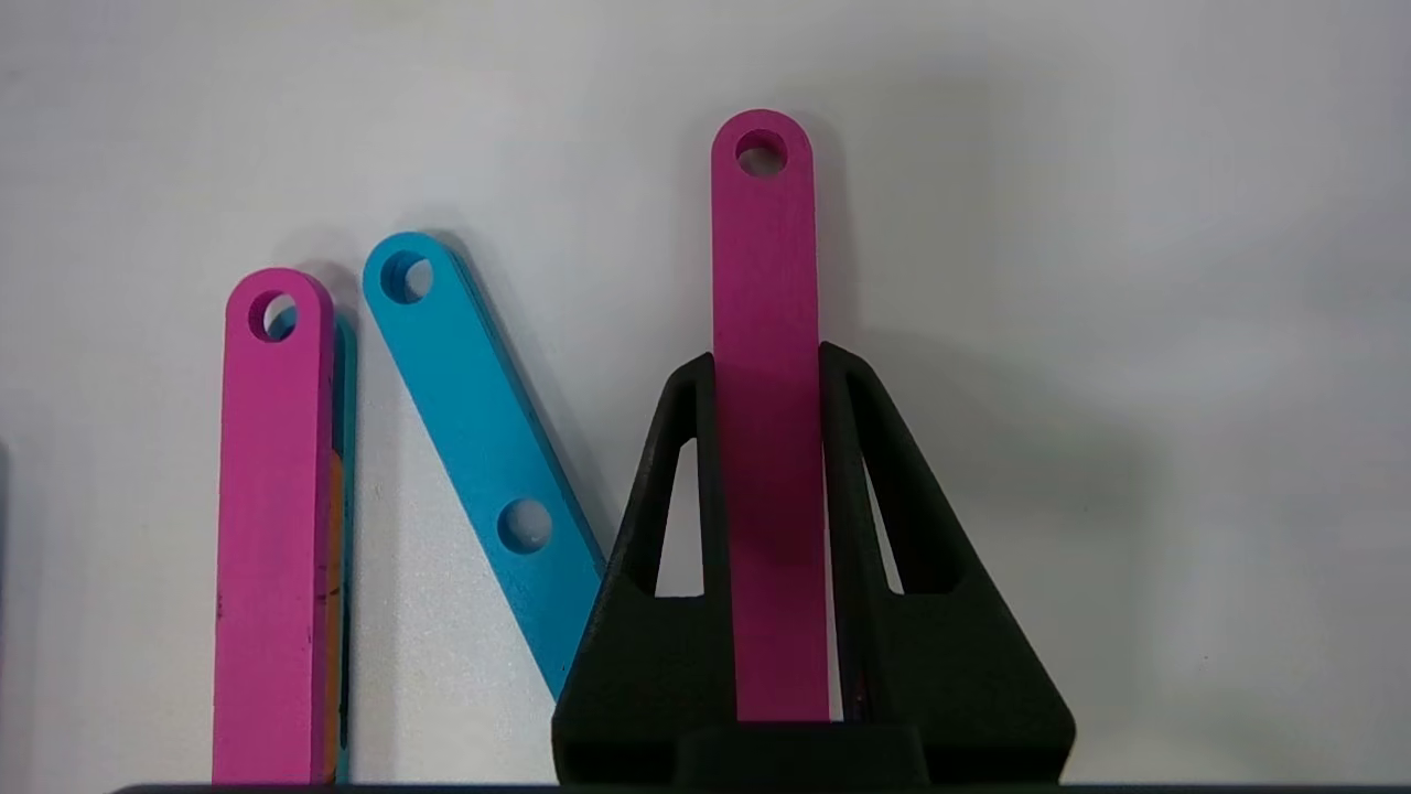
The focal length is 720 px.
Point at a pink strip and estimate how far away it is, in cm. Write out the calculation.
Location: (277, 411)
Edges: (219, 525), (326, 528)
Size in the image = sqrt((326 - 219)^2 + (528 - 525)^2) = 107 px
Real size: about 2.0 cm
Distance from the camera = focal length * real size / size in the image = 720 * 2.0 / 107 = 13.5 cm
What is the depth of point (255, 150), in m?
0.144
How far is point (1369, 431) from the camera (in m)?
0.118
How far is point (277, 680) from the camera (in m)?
0.127
